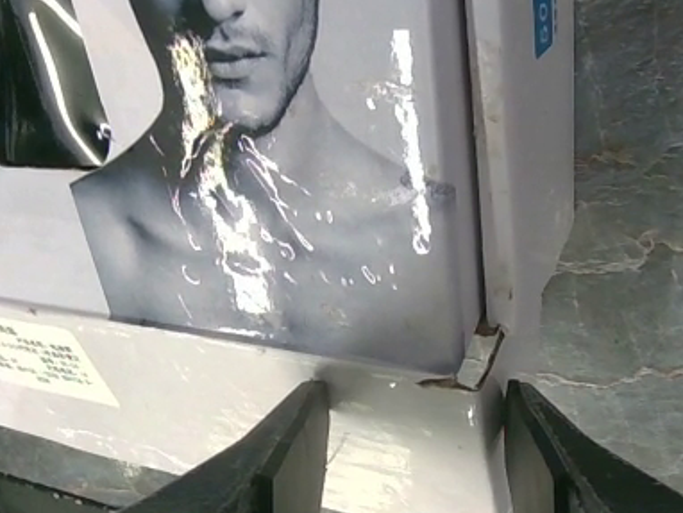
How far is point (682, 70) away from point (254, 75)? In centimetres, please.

9.9

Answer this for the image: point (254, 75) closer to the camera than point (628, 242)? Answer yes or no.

yes

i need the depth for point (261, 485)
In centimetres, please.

9.0

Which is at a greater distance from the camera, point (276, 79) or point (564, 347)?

point (564, 347)

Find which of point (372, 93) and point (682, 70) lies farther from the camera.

point (682, 70)

